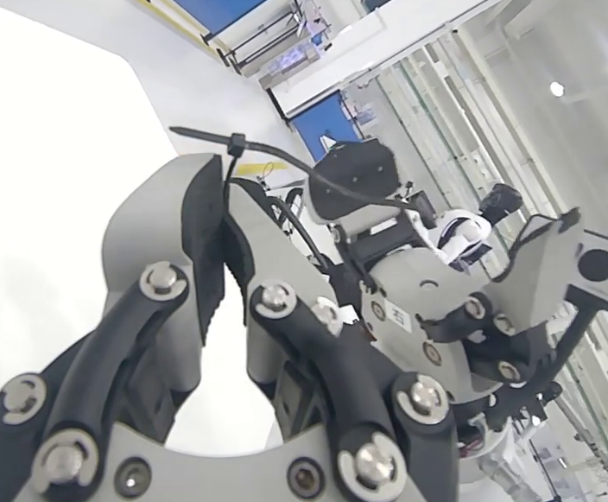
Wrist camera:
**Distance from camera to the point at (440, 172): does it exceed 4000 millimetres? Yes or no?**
yes

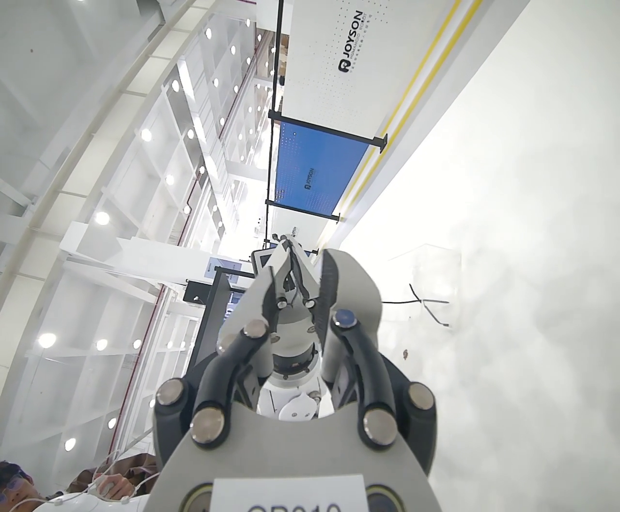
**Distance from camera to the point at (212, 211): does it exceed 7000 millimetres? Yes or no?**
no

